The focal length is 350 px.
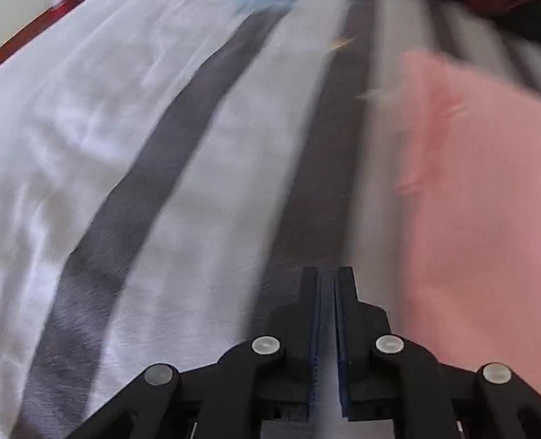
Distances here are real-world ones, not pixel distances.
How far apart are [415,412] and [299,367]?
0.093 feet

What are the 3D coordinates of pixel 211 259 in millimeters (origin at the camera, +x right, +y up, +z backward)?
(-27, -18, -155)

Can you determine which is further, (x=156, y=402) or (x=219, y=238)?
(x=219, y=238)

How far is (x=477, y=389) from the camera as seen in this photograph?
6.0cm

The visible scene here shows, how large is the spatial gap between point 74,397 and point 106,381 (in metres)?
0.019

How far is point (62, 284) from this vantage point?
14.6 cm

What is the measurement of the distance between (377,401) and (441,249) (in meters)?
0.105

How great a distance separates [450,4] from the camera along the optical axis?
0.361 meters

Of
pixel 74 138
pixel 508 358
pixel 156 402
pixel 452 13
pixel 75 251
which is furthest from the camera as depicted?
pixel 452 13

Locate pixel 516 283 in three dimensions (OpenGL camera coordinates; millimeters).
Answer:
(117, -35, -137)

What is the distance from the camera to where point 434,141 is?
0.637ft

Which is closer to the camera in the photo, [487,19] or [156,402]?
[156,402]

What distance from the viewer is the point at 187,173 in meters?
0.183

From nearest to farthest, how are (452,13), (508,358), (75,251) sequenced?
(508,358)
(75,251)
(452,13)

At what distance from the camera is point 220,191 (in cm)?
17.6

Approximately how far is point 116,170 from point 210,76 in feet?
0.332

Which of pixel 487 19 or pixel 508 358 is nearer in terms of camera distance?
pixel 508 358

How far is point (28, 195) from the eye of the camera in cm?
17.7

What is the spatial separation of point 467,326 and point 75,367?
0.171 meters

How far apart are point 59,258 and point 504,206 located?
240 mm

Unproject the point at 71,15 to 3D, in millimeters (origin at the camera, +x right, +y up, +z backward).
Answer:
(-265, 241, -329)

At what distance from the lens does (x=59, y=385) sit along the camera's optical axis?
0.120 metres

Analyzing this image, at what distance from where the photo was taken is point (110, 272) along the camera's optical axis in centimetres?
15.1
